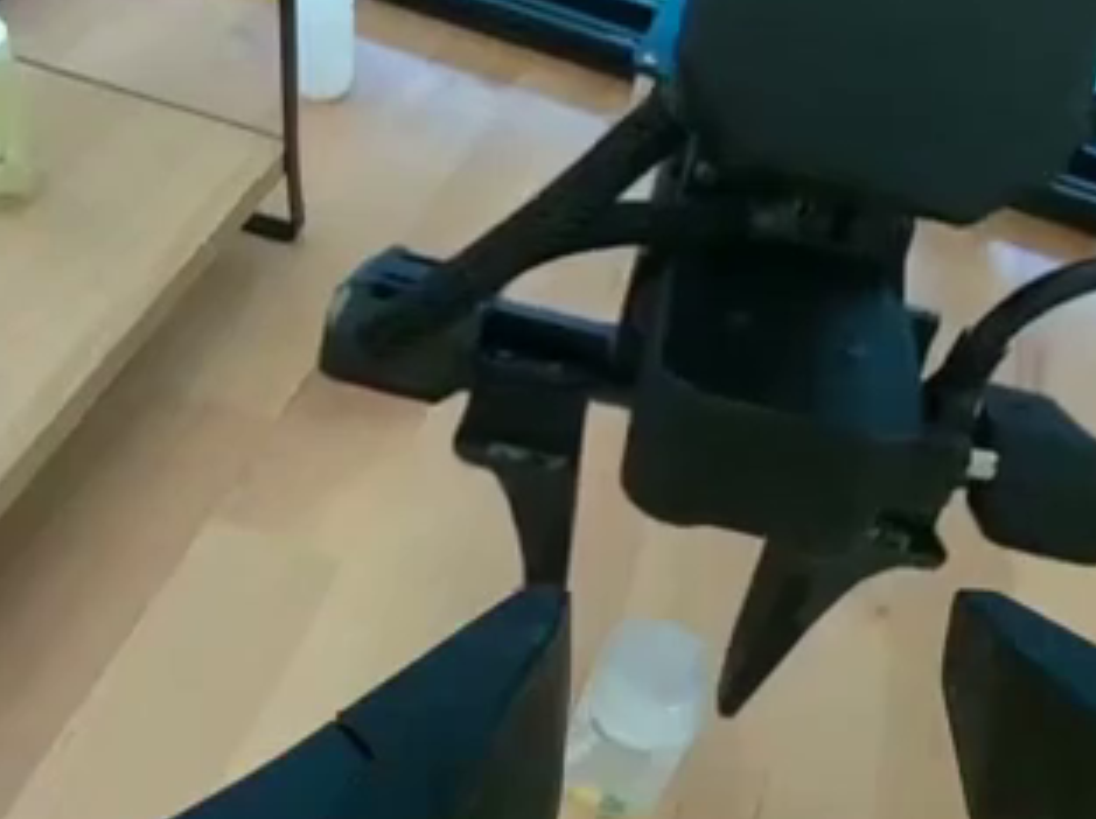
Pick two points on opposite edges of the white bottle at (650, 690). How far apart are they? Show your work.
True size ≈ 6.0 cm
Endpoints: (593, 805), (682, 627)
Size in pixels = √((682 - 593)² + (805 - 627)²) = 199 px
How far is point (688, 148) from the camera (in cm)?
22.1
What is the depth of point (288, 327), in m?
0.445
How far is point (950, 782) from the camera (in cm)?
37.3
